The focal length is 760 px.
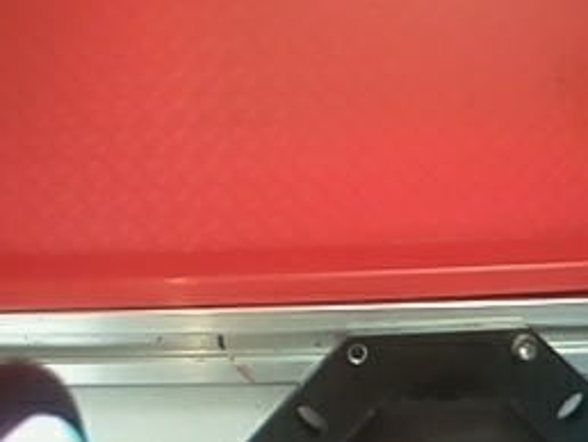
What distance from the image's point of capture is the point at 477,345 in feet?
0.875

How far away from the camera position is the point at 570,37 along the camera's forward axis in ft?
0.908

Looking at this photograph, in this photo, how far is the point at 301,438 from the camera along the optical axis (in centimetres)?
27.0

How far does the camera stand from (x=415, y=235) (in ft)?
0.941

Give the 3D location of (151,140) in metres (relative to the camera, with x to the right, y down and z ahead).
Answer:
(-0.055, -0.031, 0.292)

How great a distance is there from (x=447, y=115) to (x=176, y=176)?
0.106 m

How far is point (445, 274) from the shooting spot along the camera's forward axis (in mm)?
272

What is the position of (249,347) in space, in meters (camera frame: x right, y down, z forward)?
(-0.017, 0.047, 0.289)

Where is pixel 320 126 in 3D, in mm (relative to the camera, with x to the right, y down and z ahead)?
(9, -36, 287)

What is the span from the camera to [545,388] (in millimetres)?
262

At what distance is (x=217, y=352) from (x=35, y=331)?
0.231ft

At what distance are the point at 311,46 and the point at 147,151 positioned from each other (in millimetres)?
74

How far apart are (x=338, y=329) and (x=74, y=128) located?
126 mm

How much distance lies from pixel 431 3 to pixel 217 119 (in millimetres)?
94

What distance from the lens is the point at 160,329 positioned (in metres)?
0.293

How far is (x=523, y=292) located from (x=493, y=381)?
1.40 inches

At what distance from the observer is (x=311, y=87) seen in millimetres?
286

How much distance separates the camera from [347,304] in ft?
0.927
